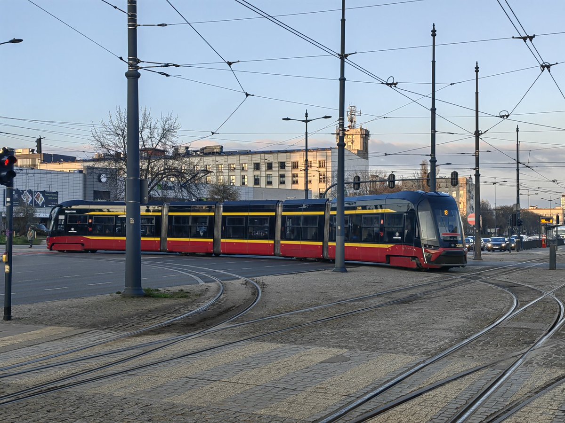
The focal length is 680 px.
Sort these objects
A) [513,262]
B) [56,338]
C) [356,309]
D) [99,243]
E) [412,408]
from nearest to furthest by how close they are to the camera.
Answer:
[412,408]
[56,338]
[356,309]
[513,262]
[99,243]

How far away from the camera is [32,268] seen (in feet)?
91.5

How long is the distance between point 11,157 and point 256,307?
5.82m

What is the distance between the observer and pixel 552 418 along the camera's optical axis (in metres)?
6.03

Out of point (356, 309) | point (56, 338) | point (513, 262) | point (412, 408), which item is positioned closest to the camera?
point (412, 408)

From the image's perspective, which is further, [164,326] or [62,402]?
[164,326]

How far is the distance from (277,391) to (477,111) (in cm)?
3057

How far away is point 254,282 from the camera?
21.0 metres

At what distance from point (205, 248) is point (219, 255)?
3.13 metres

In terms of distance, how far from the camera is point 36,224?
77.6 m

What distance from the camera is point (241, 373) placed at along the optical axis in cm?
794

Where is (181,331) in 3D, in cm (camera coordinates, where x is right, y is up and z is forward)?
(-170, -200, 1129)

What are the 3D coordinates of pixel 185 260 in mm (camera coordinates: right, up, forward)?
(-4992, -2502, 34688)

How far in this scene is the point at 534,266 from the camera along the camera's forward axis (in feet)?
101

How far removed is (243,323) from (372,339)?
2.76 metres

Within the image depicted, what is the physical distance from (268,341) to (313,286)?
921 centimetres

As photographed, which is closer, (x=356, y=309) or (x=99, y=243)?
(x=356, y=309)

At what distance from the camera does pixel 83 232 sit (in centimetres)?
4134

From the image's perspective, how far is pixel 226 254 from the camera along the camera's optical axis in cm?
3769

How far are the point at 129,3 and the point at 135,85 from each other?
6.14 ft

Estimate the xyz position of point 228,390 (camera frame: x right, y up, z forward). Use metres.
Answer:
(-0.57, -1.89, 7.11)

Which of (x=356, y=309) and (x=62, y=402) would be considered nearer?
(x=62, y=402)

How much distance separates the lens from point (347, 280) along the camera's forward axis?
21.6 m
